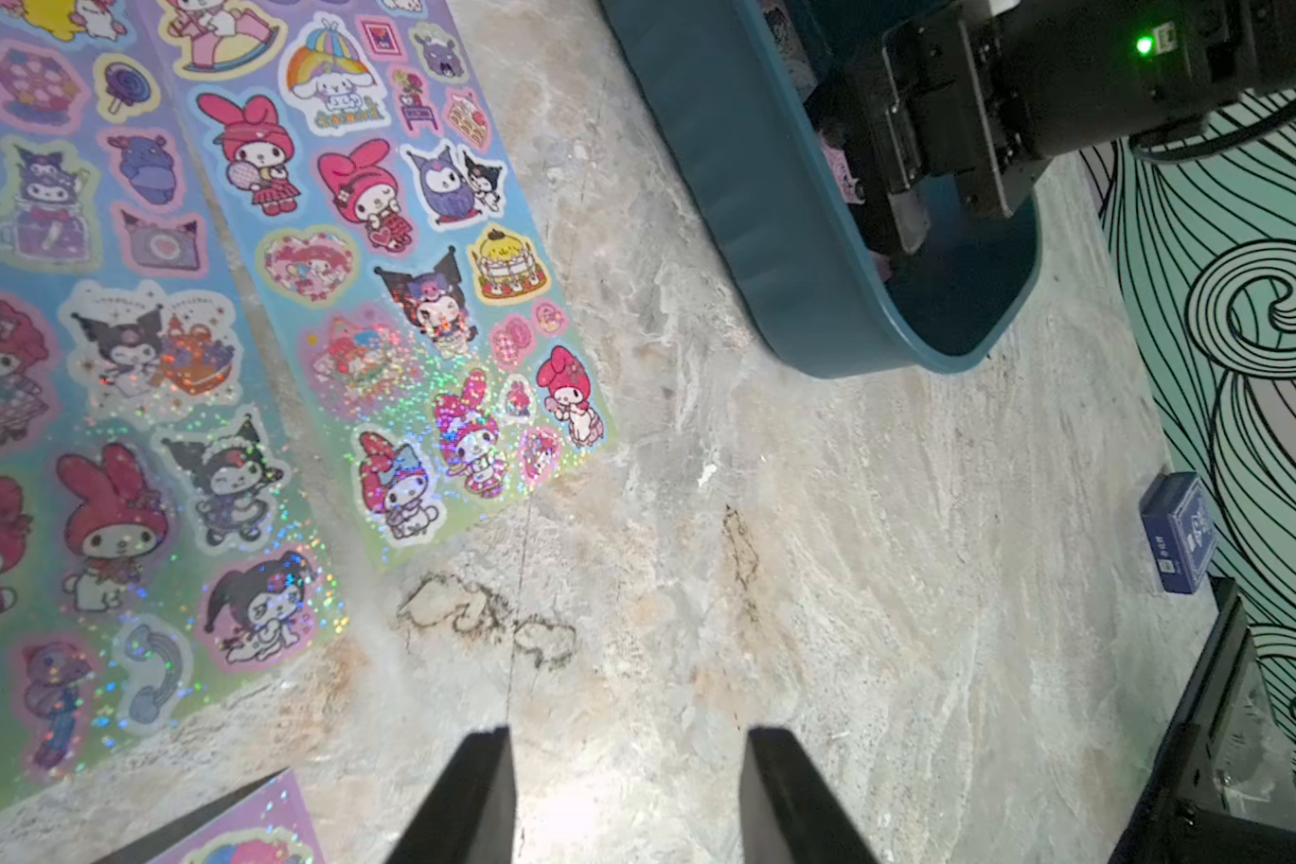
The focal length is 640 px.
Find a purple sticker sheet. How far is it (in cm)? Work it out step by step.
Position in the image: (291, 9)
Edges: (235, 239), (494, 123)
Apparent size = √((494 − 235)² + (239 − 123)²) = 284 px
Physical size ≈ 8.7 cm
Depth = focal length × physical size ÷ apparent size = 640 × 8.7 ÷ 284 = 19.6 cm
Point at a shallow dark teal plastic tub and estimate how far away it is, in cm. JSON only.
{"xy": [840, 325], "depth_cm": 23.5}
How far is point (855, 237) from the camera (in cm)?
21.4
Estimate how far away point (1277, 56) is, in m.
0.177
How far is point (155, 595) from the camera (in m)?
0.139
